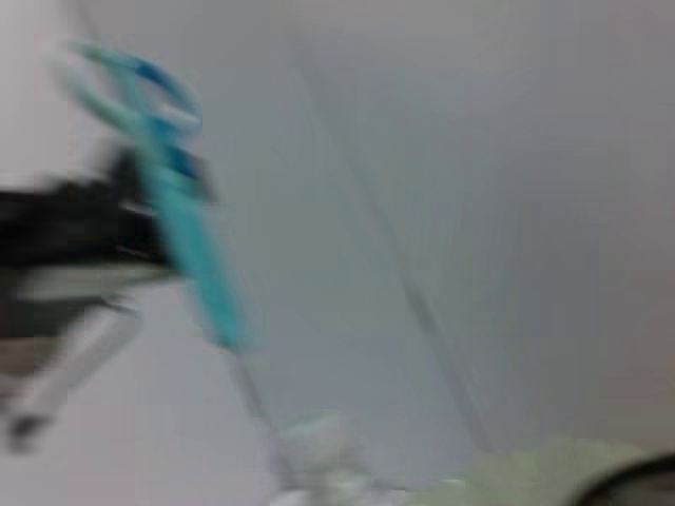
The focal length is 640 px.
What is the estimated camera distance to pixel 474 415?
0.609 metres

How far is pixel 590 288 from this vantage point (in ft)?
1.607

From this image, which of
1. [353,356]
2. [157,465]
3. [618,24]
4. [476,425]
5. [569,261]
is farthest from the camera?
[157,465]

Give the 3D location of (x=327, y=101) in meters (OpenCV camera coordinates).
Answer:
(-0.016, -0.146, 0.611)

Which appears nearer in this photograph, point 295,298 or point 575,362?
point 575,362

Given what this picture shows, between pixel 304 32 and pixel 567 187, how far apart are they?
0.288 m

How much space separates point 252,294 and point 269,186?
0.528 feet

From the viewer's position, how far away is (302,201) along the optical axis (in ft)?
2.238

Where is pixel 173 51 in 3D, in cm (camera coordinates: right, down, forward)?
(-20.1, -24.0, 75.8)

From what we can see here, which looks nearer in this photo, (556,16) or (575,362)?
(556,16)

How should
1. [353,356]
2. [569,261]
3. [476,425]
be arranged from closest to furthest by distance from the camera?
[569,261]
[476,425]
[353,356]

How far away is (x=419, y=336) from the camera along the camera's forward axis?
62.6 centimetres

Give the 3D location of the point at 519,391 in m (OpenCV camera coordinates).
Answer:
(0.154, 0.121, 0.564)

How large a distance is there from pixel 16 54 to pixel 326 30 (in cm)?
52.3

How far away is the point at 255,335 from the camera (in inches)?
32.61

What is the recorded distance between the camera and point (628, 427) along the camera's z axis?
0.506 m

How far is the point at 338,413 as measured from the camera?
758 millimetres

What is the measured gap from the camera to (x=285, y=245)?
72.6cm

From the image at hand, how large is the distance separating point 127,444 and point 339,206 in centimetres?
44.4

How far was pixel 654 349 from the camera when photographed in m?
0.473

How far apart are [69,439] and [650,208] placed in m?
0.699

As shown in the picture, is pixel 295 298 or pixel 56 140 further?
pixel 56 140

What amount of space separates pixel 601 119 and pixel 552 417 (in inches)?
10.04
